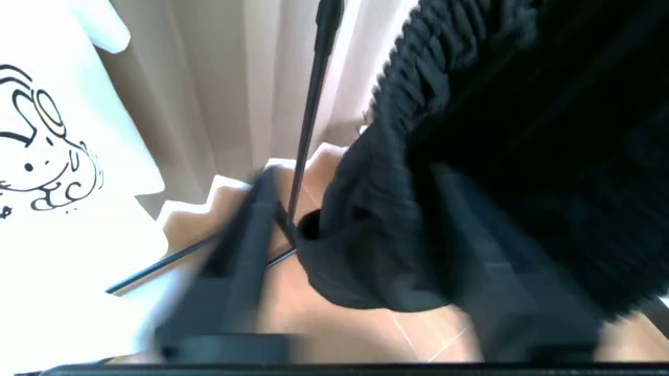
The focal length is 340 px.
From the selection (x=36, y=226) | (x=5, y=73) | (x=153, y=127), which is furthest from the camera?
(x=153, y=127)

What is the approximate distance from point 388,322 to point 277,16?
88.3cm

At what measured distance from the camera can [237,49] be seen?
68.6cm

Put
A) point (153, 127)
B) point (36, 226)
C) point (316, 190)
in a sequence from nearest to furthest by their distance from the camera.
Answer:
point (36, 226) < point (153, 127) < point (316, 190)

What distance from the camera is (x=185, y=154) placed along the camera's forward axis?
0.824 metres

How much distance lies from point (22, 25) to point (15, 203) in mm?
187

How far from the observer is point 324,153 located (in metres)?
1.319

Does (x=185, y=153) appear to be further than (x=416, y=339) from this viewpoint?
No

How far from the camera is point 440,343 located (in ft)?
3.401

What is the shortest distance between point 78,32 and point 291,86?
21.37 inches

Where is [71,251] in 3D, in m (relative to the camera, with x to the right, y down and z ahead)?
(-0.372, 0.088, 0.474)

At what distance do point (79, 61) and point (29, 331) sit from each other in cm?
33.0

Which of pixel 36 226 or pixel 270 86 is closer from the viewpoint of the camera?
pixel 36 226

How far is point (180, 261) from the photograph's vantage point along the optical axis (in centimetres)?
102.1

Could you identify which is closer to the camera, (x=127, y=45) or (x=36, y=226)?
(x=36, y=226)

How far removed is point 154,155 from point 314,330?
25.26 inches

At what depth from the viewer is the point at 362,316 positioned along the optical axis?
3.378ft

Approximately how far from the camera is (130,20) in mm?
491

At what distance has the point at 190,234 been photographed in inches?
42.06

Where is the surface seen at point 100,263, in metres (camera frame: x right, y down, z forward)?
(-0.392, 0.125, 0.562)

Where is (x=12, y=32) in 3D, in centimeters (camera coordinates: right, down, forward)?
(-32.4, -15.8, 33.7)

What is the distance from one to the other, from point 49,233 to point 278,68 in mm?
613

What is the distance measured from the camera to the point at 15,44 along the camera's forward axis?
33.8cm
